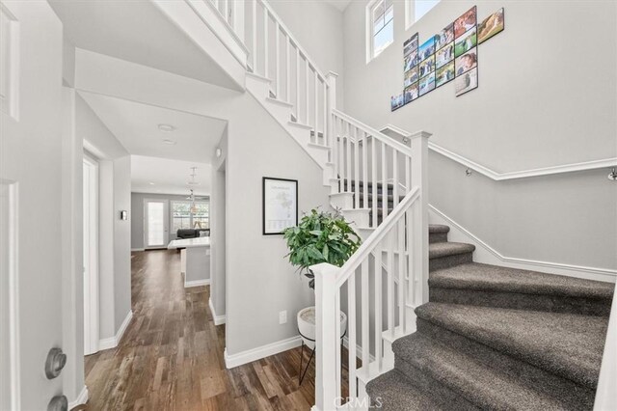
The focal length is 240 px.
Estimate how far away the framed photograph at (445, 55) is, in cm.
256.6
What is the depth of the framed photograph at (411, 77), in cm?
295.7
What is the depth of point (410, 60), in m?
2.957
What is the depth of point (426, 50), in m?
2.746
